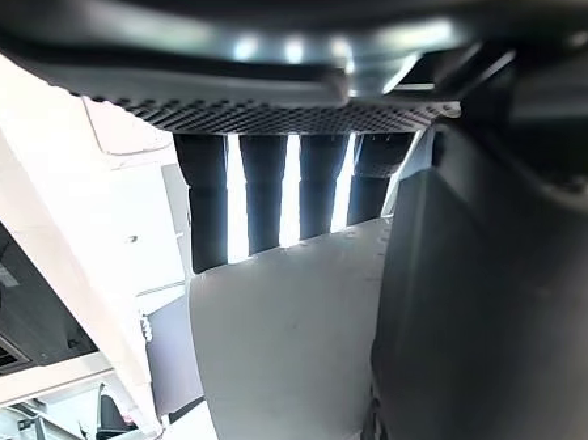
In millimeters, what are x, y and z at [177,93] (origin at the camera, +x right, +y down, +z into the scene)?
(-18, -19, 60)

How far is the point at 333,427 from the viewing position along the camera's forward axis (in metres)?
0.087

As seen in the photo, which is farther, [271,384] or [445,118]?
[271,384]

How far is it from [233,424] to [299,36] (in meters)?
0.084

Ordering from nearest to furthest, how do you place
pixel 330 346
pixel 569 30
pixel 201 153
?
pixel 569 30
pixel 330 346
pixel 201 153

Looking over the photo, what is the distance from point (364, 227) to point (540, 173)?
5.7 cm

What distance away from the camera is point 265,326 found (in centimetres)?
9.1

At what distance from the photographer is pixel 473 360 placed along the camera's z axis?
55 millimetres

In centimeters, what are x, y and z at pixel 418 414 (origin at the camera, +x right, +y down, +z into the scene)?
(2.0, 3.2, 6.4)

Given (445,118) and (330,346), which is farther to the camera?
(330,346)

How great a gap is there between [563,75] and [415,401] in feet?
0.167

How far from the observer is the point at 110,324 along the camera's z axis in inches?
21.49

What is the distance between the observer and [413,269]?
0.062 m

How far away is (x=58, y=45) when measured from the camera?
0.050 m

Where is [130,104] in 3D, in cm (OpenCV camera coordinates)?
(-2.7, -1.9, 6.5)

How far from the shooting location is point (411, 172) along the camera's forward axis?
0.205ft

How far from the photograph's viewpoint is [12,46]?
51 millimetres

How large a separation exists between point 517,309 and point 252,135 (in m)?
0.066

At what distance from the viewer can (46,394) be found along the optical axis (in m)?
0.717

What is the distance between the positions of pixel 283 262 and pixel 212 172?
0.034 m

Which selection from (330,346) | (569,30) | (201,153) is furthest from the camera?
(201,153)

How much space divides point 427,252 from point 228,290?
0.055m

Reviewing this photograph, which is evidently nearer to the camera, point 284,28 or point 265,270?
point 284,28
